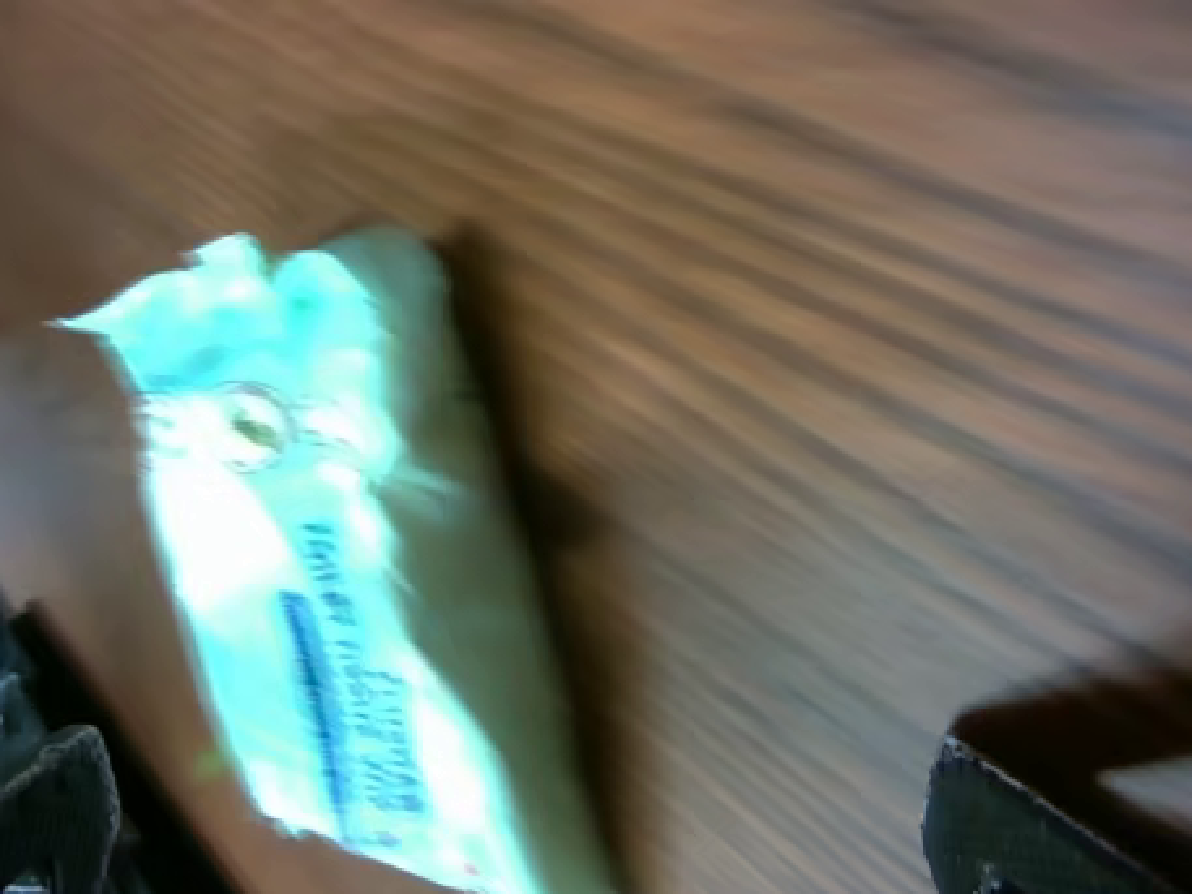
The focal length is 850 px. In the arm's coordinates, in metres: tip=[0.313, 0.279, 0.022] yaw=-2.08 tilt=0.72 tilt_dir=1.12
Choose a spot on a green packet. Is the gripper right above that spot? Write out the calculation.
Green packet: pixel (337, 546)
Where the gripper would land: (684, 629)
Error right in the image ≈ -0.042 m
Error up in the image ≈ 0.009 m
Image right, in the arm's axes = (cos(yaw), sin(yaw)) = (cos(-2.08), sin(-2.08)) = (-0.487, -0.873)
Image up, in the arm's axes = (-sin(yaw), cos(yaw)) = (0.873, -0.487)
Move = error right · image right + error up · image up = -0.042 · (-0.487, -0.873) + 0.009 · (0.873, -0.487) = (0.028, 0.032) m
Target = tip + move = (0.313, 0.279) + (0.028, 0.032) = (0.341, 0.311) m
Length of the move = √(0.028² + 0.032²) = 0.043 m
Lined up (within 0.02 m)? 0.043 ≥ 0.02, so no
